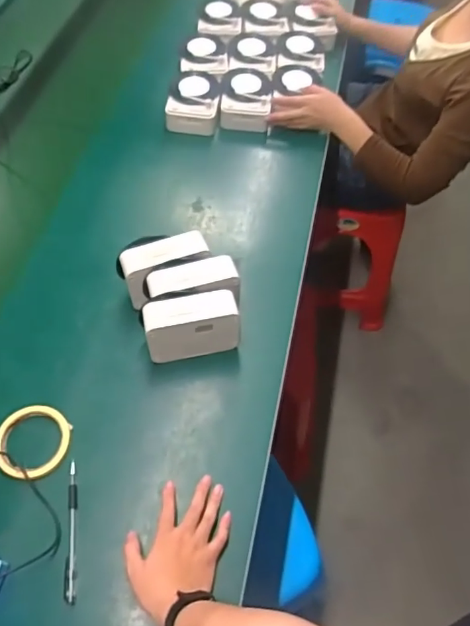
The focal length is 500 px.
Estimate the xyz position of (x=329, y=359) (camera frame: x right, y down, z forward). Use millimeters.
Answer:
(283, 140, 1495)

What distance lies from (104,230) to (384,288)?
2.813 feet

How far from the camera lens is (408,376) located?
146.6 centimetres

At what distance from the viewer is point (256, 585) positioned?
81.4 centimetres

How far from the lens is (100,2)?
4.107ft

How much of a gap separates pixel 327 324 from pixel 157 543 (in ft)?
3.298

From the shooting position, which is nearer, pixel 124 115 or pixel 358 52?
pixel 124 115

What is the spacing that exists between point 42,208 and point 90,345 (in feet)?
1.046

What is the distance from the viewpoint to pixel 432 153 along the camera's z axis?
0.914m

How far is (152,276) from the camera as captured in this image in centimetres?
69.3

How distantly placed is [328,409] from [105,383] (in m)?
0.913

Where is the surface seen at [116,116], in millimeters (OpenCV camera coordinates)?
(-236, -389, 989)

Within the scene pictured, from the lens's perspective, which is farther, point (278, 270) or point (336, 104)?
point (336, 104)

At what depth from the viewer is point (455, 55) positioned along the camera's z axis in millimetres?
853

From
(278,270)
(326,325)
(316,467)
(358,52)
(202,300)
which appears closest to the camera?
(202,300)

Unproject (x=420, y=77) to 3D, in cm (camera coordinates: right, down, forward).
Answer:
(34.1, -43.4, 91.9)

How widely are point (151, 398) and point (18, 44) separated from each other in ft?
3.746

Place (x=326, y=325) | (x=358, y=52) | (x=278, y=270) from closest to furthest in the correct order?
(x=278, y=270)
(x=326, y=325)
(x=358, y=52)

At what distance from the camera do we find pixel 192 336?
2.220ft

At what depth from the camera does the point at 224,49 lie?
1.044 metres

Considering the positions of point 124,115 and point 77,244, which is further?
point 124,115

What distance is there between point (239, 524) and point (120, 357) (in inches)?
11.10

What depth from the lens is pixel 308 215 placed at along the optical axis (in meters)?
0.875
